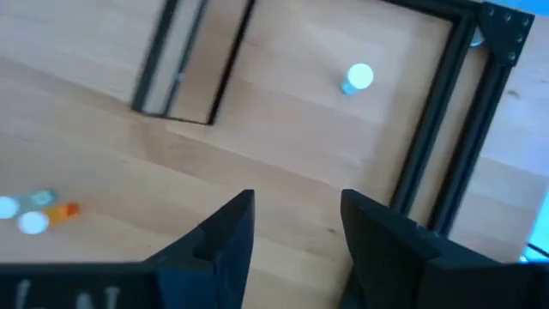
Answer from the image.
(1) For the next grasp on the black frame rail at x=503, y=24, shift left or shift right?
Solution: Right
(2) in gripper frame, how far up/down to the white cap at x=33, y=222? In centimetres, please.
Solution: Down: 13.8 centimetres
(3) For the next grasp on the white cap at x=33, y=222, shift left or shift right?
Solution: Left
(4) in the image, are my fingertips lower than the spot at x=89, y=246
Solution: No
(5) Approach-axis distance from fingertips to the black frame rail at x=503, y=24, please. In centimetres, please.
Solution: 25.7 centimetres
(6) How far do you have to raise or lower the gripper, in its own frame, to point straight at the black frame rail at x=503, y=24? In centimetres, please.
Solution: Up: 8.4 centimetres
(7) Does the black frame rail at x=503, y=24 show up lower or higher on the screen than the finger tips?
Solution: Higher
